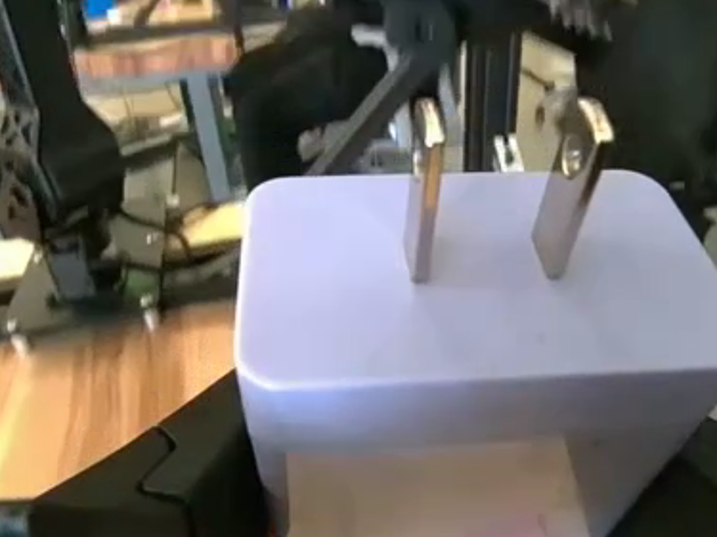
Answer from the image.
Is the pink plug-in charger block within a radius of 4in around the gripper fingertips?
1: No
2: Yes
2: Yes
